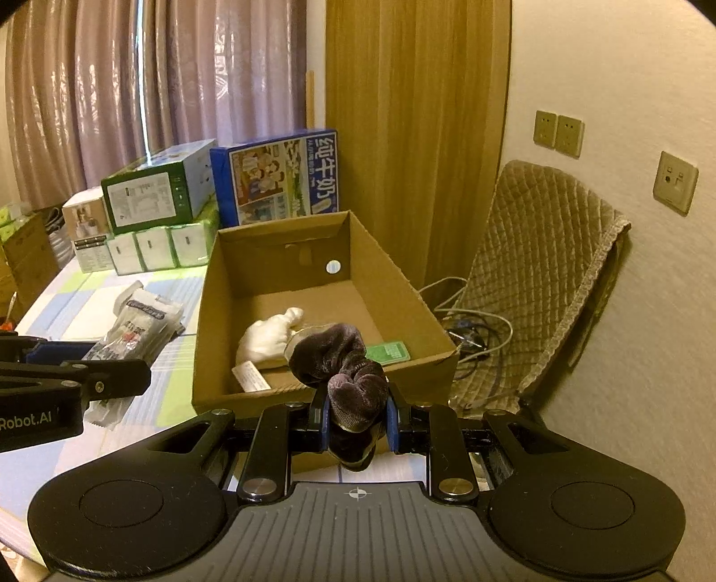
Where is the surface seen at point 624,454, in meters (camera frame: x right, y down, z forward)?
(0.565, 0.304, 0.487)

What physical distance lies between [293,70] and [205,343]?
1.458m

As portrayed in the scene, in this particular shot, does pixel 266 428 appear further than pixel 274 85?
No

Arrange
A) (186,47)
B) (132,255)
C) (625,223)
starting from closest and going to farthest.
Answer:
(625,223) < (132,255) < (186,47)

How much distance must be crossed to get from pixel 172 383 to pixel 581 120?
2.932 ft

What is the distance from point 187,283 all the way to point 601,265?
2.563ft

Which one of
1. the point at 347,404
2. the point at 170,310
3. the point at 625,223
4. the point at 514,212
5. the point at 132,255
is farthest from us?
the point at 514,212

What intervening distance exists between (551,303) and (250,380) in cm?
60.3

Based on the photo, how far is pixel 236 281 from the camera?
52.3 cm

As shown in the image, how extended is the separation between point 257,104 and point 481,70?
3.559ft

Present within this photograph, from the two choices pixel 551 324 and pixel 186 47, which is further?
pixel 186 47

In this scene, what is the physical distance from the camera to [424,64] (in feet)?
2.164

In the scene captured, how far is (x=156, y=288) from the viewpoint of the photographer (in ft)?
1.899

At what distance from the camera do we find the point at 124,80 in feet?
3.372

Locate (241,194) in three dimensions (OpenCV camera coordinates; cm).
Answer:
(-22.5, -22.5, 60.4)

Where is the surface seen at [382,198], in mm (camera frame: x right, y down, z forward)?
(70, -298, 869)

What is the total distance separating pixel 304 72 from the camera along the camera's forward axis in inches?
48.57

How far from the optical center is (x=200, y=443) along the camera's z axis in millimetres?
69

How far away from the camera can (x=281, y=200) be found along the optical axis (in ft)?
2.222

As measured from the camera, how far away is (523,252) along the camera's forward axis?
72.7 cm

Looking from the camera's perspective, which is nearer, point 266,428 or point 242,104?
point 266,428

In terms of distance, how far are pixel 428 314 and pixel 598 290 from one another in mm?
482

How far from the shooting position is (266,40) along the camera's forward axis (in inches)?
44.68
